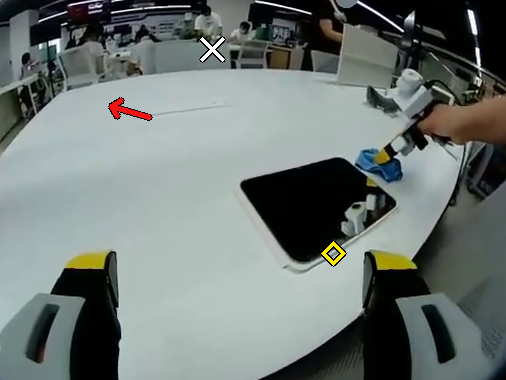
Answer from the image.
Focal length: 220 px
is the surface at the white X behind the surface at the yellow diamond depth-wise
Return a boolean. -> True
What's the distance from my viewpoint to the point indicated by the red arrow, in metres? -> 0.585
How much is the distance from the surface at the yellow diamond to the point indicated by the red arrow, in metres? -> 0.765
